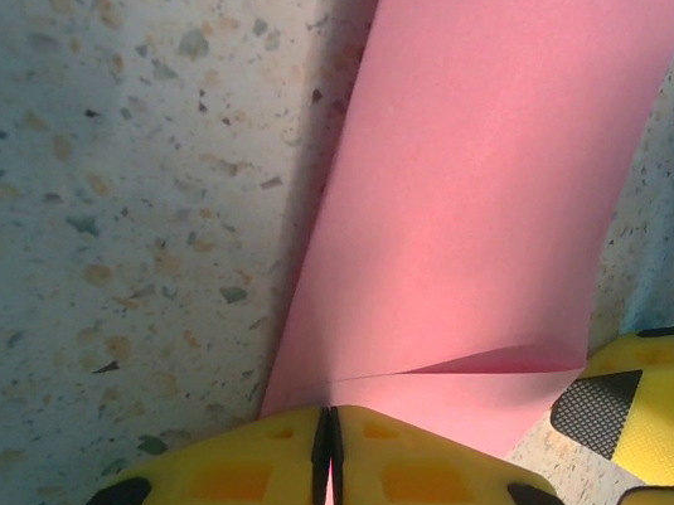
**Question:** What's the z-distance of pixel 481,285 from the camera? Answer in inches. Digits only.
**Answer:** 4.3

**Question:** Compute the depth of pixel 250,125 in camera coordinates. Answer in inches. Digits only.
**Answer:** 2.6

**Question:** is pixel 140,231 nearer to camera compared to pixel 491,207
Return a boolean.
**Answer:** True

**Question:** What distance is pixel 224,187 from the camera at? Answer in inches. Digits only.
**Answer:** 2.7

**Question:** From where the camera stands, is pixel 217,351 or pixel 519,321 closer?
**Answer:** pixel 217,351

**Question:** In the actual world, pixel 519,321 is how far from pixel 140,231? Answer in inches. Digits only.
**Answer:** 3.7

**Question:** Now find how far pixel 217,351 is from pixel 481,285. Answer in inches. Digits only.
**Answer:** 2.4

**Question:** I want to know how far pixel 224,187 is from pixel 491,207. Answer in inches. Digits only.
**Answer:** 2.3

